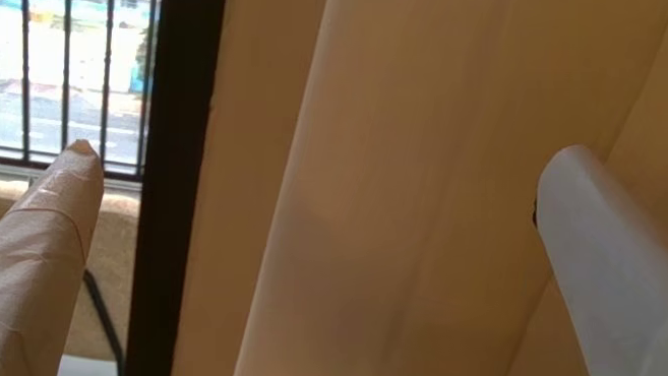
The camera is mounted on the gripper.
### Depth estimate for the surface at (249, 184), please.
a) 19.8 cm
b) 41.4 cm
b

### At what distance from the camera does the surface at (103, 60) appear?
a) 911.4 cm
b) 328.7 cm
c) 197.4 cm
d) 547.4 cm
c

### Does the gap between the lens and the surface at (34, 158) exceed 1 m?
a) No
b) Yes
b

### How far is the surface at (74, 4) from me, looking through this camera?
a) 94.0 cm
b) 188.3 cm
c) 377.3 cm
b

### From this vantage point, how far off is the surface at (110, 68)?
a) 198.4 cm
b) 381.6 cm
a

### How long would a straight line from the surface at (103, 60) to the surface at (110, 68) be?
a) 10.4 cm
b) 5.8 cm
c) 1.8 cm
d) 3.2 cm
d

